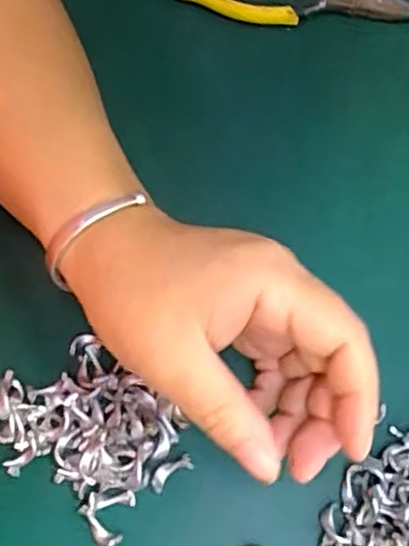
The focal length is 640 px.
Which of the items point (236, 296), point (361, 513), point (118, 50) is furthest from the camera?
point (118, 50)

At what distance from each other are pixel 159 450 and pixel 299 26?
234 mm

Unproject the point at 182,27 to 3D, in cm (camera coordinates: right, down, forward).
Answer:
(-1.2, -14.2, 37.4)

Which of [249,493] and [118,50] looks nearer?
[249,493]

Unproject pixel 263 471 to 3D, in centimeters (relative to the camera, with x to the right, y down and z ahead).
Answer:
(2.1, 6.9, 21.8)

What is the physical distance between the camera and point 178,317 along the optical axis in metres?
0.214

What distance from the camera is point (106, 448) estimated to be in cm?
26.9

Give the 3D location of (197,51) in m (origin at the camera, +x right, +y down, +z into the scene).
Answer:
(-0.003, -0.130, 0.378)

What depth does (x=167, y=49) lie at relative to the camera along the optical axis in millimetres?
388

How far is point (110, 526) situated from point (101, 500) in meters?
0.011

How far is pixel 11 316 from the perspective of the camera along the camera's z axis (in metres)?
0.298

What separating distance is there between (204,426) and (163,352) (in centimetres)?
3.0

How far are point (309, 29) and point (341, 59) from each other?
2.4 centimetres

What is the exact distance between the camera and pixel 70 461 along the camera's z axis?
27.1cm

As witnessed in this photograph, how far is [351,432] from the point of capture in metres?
0.212

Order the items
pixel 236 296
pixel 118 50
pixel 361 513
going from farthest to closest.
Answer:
pixel 118 50
pixel 361 513
pixel 236 296

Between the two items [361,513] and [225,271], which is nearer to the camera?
[225,271]

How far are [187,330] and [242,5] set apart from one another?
20.8 centimetres

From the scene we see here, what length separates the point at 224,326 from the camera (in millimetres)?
217

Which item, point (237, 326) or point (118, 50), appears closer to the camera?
point (237, 326)

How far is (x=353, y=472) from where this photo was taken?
27.0 centimetres

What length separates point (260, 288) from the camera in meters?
0.210
